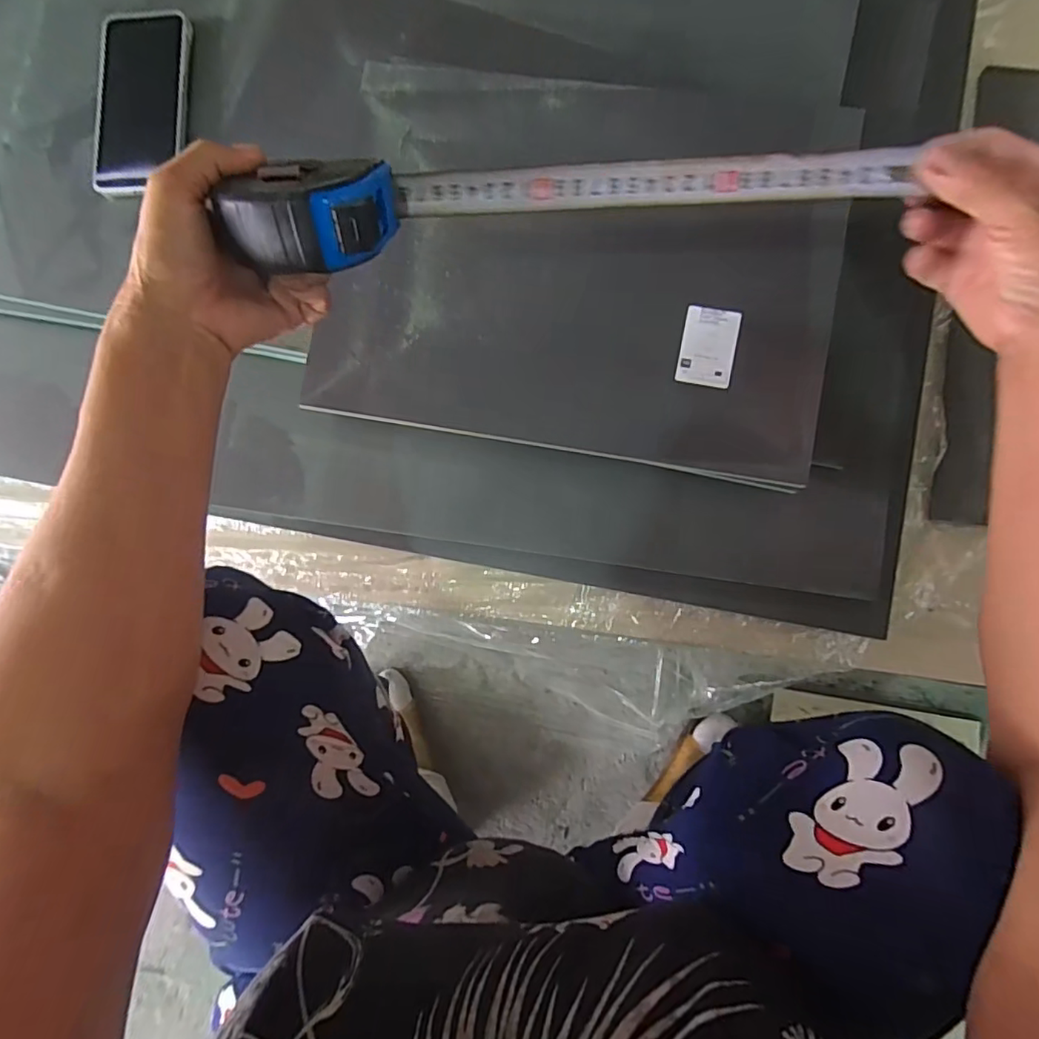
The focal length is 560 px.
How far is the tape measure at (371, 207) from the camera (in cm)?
30.1
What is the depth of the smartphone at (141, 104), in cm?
49.4
